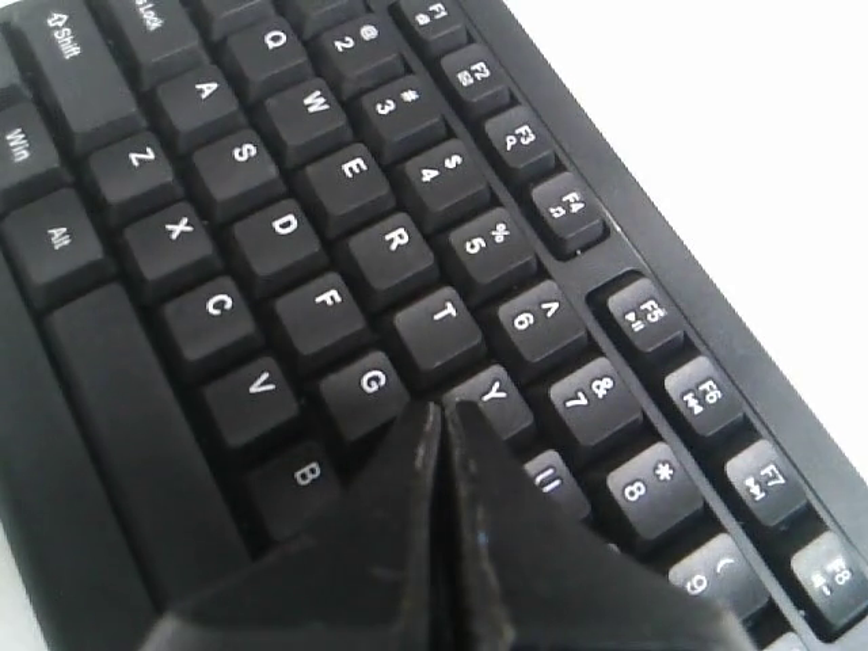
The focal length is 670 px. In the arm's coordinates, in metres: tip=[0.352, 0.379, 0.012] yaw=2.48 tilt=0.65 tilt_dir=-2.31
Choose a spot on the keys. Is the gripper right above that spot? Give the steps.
Keys: pixel (273, 231)
Where the gripper would land: (439, 485)
Error right in the image ≈ -0.034 m
Error up in the image ≈ 0.051 m
Image right, in the arm's axes = (cos(yaw), sin(yaw)) = (cos(2.48), sin(2.48)) = (-0.789, 0.614)
Image up, in the arm's axes = (-sin(yaw), cos(yaw)) = (-0.614, -0.789)
Move = error right * image right + error up * image up = -0.034 * (-0.789, 0.614) + 0.051 * (-0.614, -0.789) = (-0.004, -0.061) m
Goal = tip + move = (0.352, 0.379) + (-0.004, -0.061) = (0.348, 0.318) m
Length of the move = sqrt((-0.004)^2 + (-0.061)^2) = 0.061 m
Lined up (within 0.02 m)? 0.061 >= 0.02, so no
